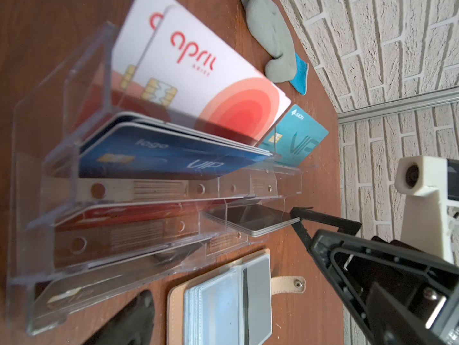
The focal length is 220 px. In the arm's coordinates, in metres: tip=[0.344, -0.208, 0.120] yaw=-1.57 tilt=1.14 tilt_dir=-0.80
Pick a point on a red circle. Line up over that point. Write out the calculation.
Red circle: at (242, 111)
Where the gripper would land: (125, 273)
Error right in the picture ≈ -0.002 m
Error up in the picture ≈ 0.085 m
Picture right, in the arm's axes = (cos(yaw), sin(yaw)) = (cos(-1.57), sin(-1.57)) = (0.001, -1.000)
Picture up, in the arm's axes = (-sin(yaw), cos(yaw)) = (1.000, 0.001)
Move = error right · picture right + error up · picture up = -0.002 · (0.001, -1.000) + 0.085 · (1.000, 0.001) = (0.085, 0.002) m
Goal = tip + move = (0.344, -0.208) + (0.085, 0.002) = (0.429, -0.206) m
Length of the move = √(0.085² + 0.002²) = 0.085 m
Already lined up (within 0.02 m)? 0.085 ≥ 0.02, so no
